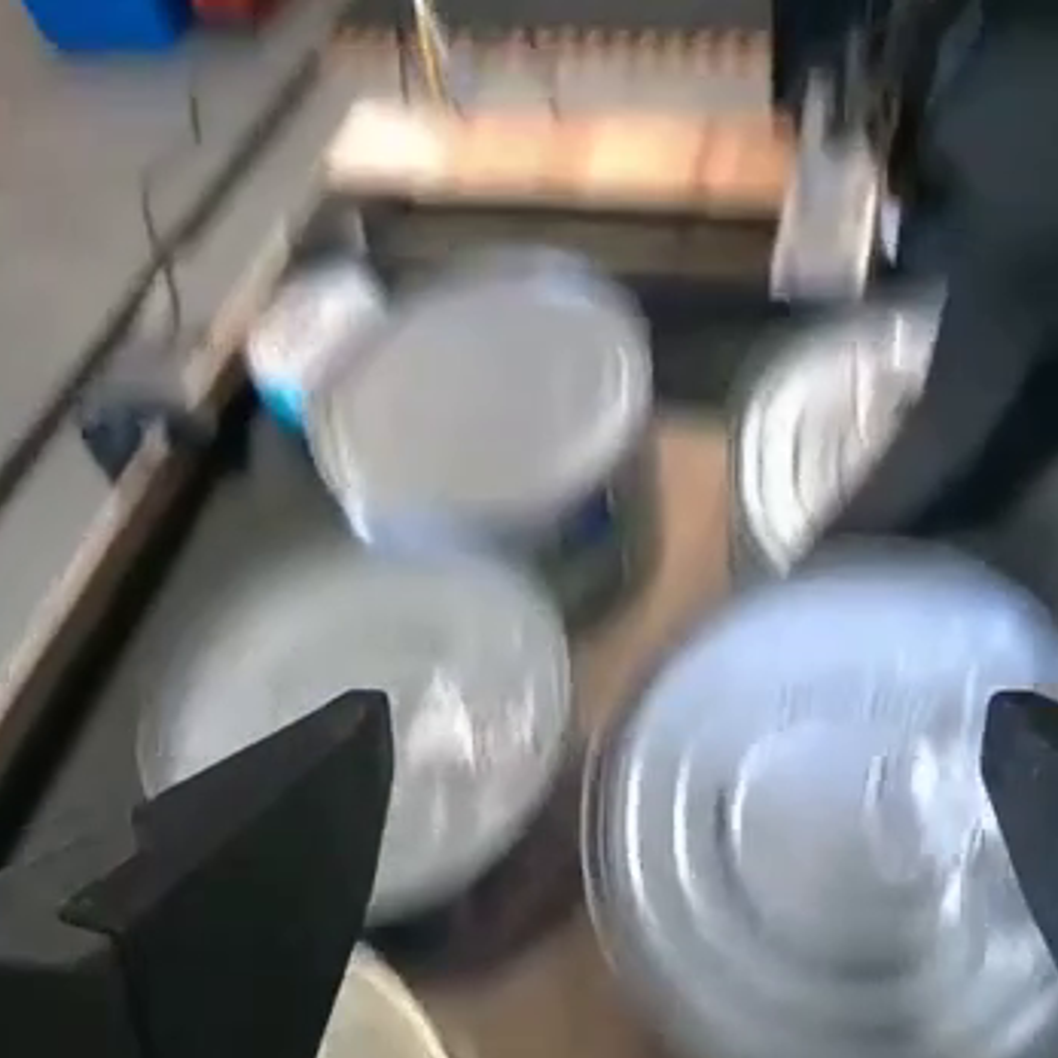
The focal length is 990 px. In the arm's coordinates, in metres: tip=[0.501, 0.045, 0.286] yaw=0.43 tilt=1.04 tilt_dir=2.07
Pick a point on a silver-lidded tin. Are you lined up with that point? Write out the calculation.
Silver-lidded tin: at (483, 416)
Spot straight below the gripper: (708, 914)
Gap right in the image ≈ -0.047 m
Gap up in the image ≈ 0.123 m
Image right, in the arm's axes = (cos(yaw), sin(yaw)) = (cos(0.43), sin(0.43)) = (0.909, 0.417)
Image up, in the arm's axes = (-sin(yaw), cos(yaw)) = (-0.417, 0.909)
Move = gap right · image right + gap up · image up = -0.047 · (0.909, 0.417) + 0.123 · (-0.417, 0.909) = (-0.094, 0.092) m
New position = tip + move = (0.501, 0.045) + (-0.094, 0.092) = (0.407, 0.137) m
Distance to move = √((-0.094)² + 0.092²) = 0.132 m
Lined up (within 0.02 m)? 0.132 ≥ 0.02, so no
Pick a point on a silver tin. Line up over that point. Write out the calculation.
Silver tin: at (428, 629)
Spot straight below the gripper: (708, 914)
Gap right in the image ≈ -0.054 m
Gap up in the image ≈ 0.063 m
Image right, in the arm's axes = (cos(yaw), sin(yaw)) = (cos(0.43), sin(0.43)) = (0.909, 0.417)
Image up, in the arm's axes = (-sin(yaw), cos(yaw)) = (-0.417, 0.909)
Move = gap right · image right + gap up · image up = -0.054 · (0.909, 0.417) + 0.063 · (-0.417, 0.909) = (-0.075, 0.035) m
New position = tip + move = (0.501, 0.045) + (-0.075, 0.035) = (0.426, 0.080) m
Distance to move = √((-0.075)² + 0.035²) = 0.083 m
Lined up already (within 0.02 m)? 0.083 ≥ 0.02, so no
